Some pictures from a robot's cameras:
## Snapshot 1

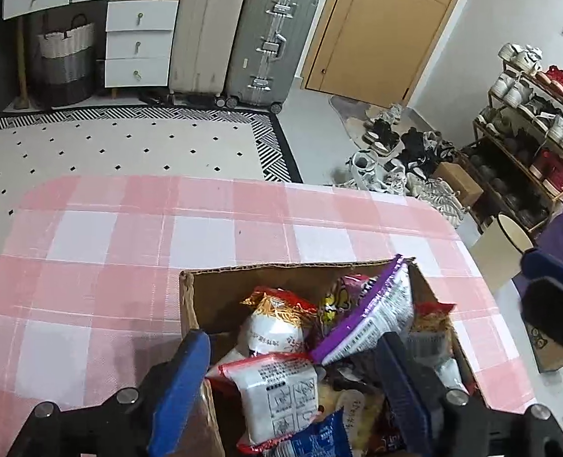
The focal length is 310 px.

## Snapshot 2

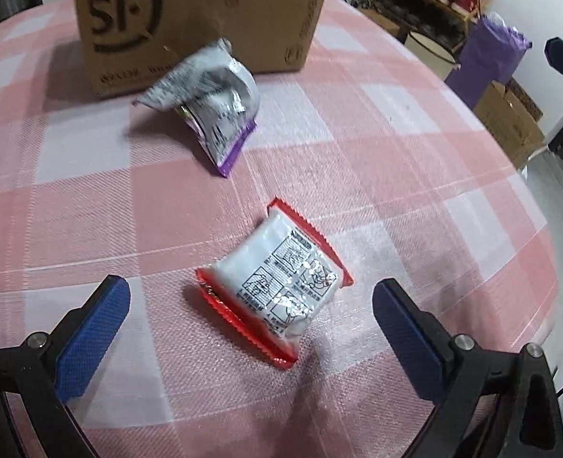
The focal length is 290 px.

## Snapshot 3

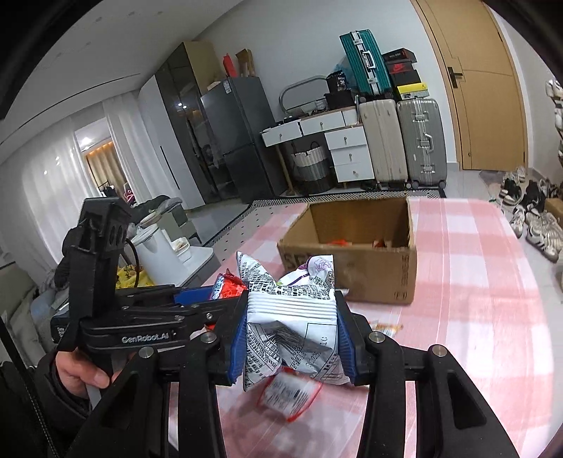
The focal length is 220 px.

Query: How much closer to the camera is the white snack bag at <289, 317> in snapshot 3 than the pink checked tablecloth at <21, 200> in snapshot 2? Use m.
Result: 0.06 m
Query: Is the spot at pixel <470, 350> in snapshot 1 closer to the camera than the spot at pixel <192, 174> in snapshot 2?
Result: no
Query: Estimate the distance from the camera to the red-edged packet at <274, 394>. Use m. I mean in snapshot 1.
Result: 0.19 m
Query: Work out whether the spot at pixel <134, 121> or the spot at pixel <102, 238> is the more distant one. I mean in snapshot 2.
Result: the spot at pixel <134, 121>
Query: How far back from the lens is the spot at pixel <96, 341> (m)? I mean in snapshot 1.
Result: 0.27 m
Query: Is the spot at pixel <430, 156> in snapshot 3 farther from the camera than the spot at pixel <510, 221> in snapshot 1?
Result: yes
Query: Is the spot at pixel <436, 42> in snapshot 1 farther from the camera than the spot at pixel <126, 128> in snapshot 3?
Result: no
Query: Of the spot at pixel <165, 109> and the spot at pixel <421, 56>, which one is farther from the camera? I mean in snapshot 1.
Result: the spot at pixel <421, 56>
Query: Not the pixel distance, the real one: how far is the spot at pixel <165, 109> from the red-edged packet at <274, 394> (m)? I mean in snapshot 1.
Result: 1.91 m
